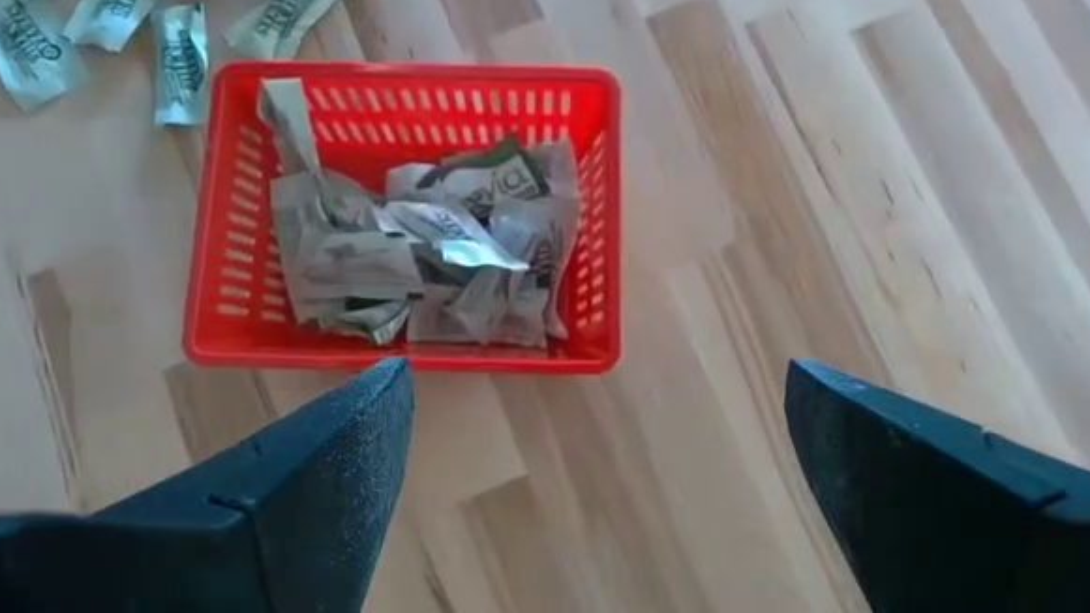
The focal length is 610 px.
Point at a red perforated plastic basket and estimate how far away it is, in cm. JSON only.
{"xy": [400, 115], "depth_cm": 25.4}
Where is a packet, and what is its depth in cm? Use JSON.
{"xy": [34, 53], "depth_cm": 28.7}
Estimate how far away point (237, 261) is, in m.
0.232
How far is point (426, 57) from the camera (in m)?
0.290
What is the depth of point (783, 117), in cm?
28.6
